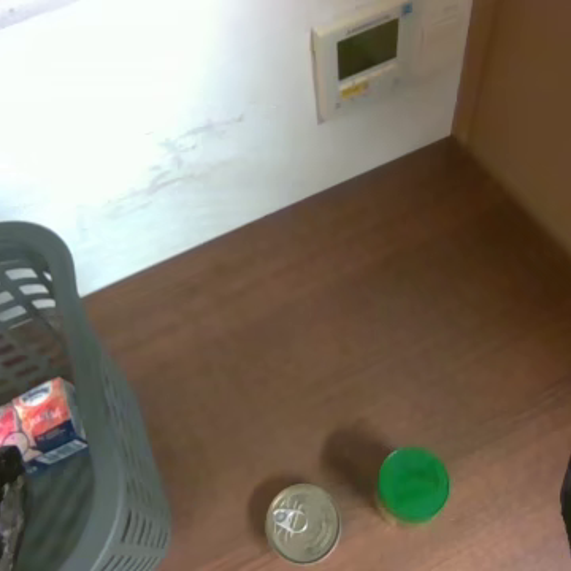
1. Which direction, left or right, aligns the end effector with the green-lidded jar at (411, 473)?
right
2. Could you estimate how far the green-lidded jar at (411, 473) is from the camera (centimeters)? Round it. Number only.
48
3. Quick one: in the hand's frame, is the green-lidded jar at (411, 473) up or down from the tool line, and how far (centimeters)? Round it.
down: 29
